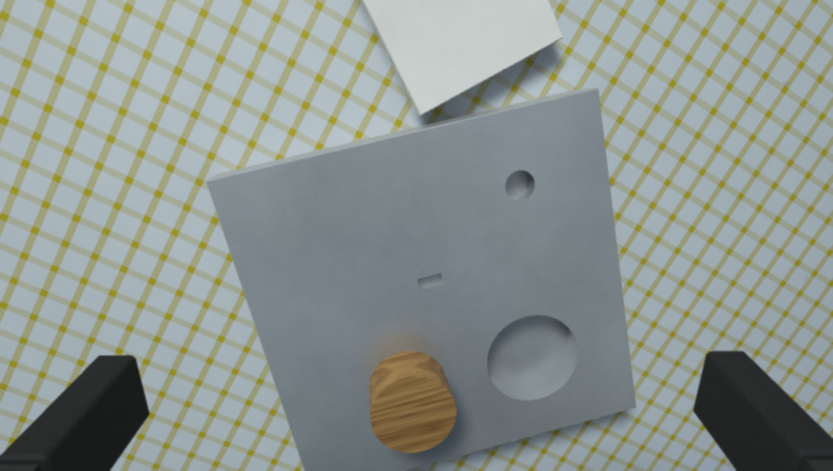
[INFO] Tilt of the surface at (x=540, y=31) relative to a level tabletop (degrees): 0°
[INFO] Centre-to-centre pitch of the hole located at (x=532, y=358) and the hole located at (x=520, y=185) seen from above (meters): 0.079 m
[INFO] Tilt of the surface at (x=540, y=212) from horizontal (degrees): 0°
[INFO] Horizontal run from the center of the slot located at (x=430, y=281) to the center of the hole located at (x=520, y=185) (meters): 0.054 m
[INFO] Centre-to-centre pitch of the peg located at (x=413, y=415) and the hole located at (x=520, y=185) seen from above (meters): 0.100 m
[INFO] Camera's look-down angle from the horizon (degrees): 74°
